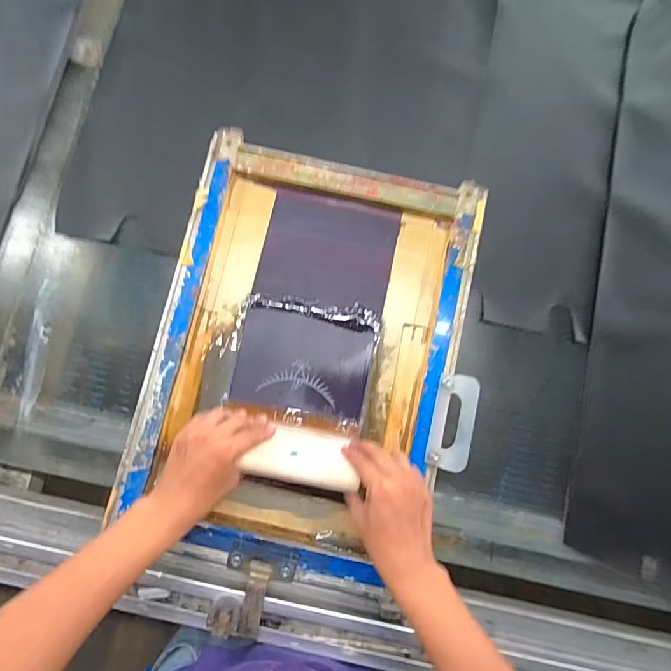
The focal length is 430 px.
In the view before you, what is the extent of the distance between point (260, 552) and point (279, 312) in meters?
0.309

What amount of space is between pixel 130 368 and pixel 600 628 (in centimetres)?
72.3

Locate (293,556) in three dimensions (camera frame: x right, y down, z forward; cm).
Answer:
(-5.3, 27.4, 53.6)

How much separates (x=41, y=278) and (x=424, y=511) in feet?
1.910

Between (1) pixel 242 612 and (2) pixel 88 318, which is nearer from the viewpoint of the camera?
(1) pixel 242 612

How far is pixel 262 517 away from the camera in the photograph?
0.562 metres

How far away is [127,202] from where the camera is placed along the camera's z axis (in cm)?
59.4

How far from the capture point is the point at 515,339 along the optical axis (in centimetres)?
61.6

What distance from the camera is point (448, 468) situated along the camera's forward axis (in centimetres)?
53.7

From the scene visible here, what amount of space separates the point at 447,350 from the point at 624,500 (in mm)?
327

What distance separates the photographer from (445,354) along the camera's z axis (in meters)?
0.582

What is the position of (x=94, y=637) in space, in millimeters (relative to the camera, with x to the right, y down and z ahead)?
(-657, 821, 1155)

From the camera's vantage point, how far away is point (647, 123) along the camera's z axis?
2.098 ft

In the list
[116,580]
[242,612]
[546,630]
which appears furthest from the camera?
[546,630]

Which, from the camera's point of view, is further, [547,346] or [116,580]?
[547,346]

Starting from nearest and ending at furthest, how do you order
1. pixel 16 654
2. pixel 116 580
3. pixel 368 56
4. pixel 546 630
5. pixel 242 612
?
pixel 16 654, pixel 116 580, pixel 242 612, pixel 546 630, pixel 368 56

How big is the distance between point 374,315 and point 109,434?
39.4cm

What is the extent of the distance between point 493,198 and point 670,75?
318mm

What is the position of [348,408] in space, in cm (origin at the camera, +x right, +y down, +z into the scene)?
(1.7, 9.9, 59.1)

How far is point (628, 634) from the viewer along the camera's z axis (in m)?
0.593

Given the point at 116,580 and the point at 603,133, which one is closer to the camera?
the point at 116,580

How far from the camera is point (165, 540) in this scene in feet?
1.320

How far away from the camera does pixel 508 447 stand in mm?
599
